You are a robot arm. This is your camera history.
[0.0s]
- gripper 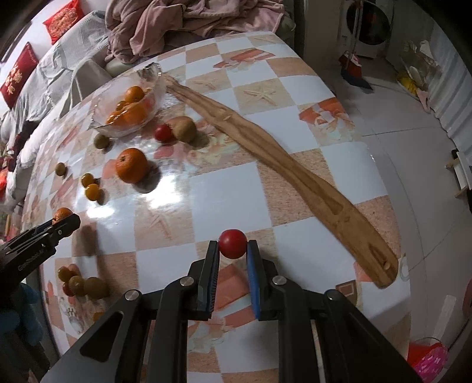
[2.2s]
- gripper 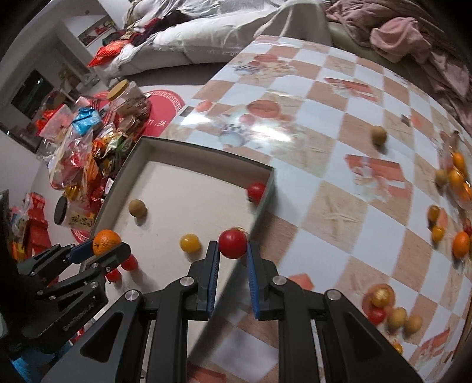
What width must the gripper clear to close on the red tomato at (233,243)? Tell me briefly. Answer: Looks like 1.9 cm.
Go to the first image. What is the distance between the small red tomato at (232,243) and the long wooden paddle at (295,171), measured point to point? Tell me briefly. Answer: I get 8.0 cm.
